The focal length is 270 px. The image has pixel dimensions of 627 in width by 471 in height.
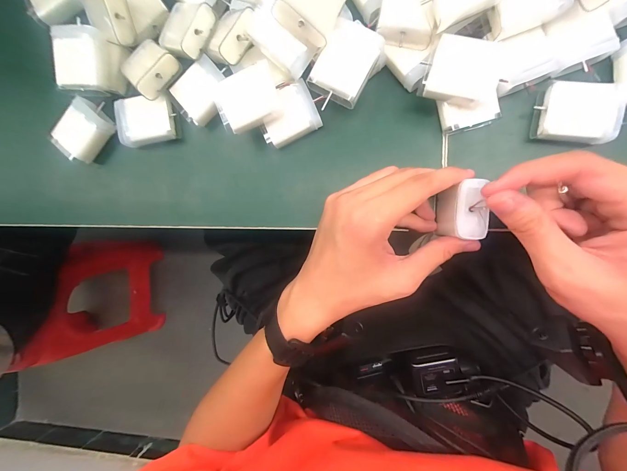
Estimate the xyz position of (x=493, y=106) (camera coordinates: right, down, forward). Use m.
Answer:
(0.143, -0.102, 0.216)

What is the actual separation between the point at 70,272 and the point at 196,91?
0.75 m

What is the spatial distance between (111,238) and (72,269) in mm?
129

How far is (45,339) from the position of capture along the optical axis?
72.3cm

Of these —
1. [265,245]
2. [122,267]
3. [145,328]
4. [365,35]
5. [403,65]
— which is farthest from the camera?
[145,328]

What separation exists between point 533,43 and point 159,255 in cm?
114.7

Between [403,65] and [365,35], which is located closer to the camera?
[365,35]

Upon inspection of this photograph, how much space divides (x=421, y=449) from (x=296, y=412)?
0.516ft

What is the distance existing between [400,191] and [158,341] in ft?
5.34

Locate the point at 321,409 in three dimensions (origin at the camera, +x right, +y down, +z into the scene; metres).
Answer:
(0.010, 0.210, 0.329)

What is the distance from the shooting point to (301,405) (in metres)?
0.37

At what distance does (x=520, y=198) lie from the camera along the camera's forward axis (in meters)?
0.16

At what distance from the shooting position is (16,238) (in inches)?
21.64

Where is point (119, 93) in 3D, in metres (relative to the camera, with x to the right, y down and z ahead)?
(-0.185, -0.135, 0.260)

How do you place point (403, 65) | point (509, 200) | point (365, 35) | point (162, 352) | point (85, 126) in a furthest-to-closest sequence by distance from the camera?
point (162, 352)
point (85, 126)
point (403, 65)
point (365, 35)
point (509, 200)

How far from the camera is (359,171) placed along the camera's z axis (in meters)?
0.26

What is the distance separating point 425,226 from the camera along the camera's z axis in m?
0.23

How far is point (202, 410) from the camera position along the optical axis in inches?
12.23

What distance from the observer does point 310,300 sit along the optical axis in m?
0.22

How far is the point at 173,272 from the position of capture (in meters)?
1.18

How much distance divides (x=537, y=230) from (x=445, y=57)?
5.49 inches

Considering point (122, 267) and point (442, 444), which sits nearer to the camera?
point (442, 444)

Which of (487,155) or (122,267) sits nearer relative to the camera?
(487,155)
